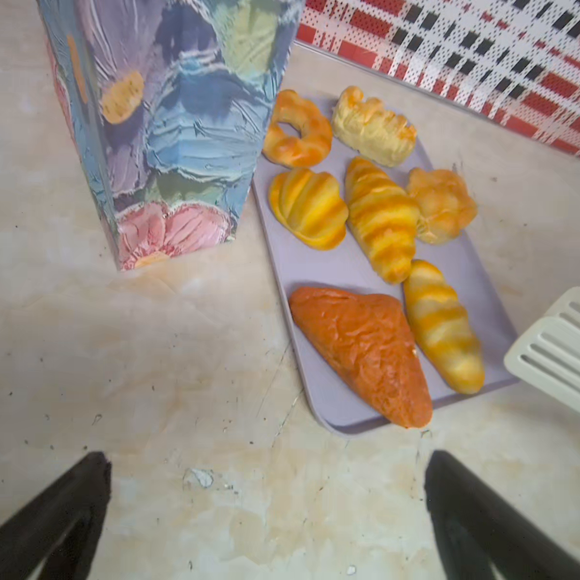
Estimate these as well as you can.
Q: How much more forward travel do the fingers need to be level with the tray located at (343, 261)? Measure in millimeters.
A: Approximately 262 mm
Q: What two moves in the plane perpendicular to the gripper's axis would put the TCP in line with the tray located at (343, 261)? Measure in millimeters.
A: Right 86 mm and down 47 mm
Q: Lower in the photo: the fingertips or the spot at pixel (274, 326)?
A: The fingertips
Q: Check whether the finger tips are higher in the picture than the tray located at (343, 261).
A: No
